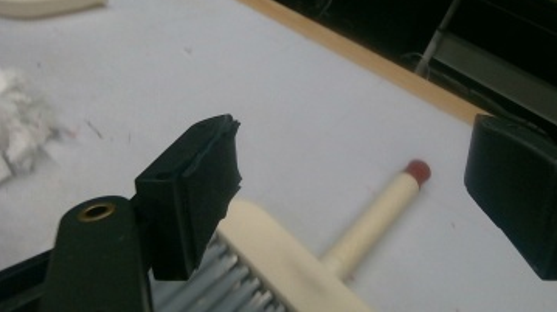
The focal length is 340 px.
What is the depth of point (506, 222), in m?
0.083
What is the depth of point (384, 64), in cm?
51.2
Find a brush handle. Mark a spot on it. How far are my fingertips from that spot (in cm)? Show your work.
Where the fingertips would meet: pixel (351, 145), depth ≈ 11.2 cm
Brush handle: pixel (343, 258), depth ≈ 22.7 cm
Forward = object depth − fingertip depth = 22.7 − 11.2 = 11.5 cm
Right of the fingertips ≈ 0.4 cm
Down from the fingertips ≈ 8.3 cm
Total distance = √(forward² + right² + down²) = √(11.5² + 0.4² + 8.3²) = 14.2 cm
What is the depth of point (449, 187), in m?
0.314
